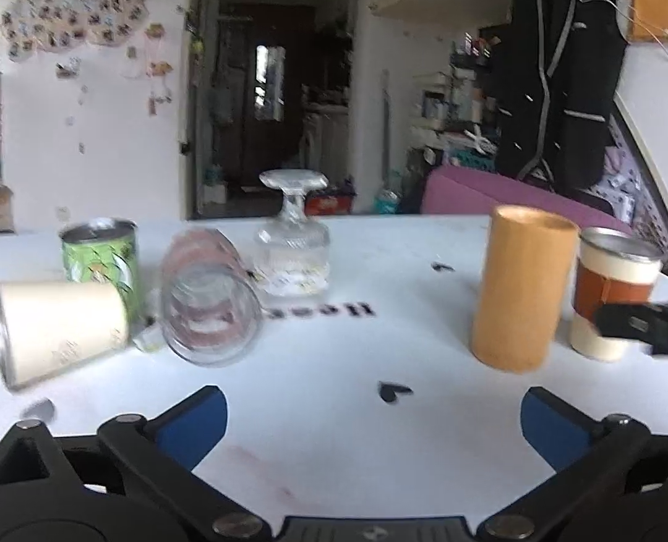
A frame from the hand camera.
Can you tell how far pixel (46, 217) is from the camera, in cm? 223.1 cm
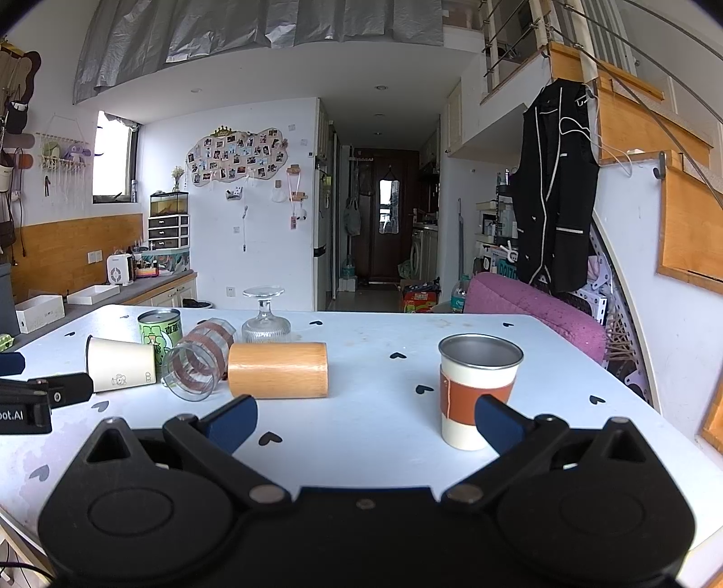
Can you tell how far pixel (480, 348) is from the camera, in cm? 32.1 cm
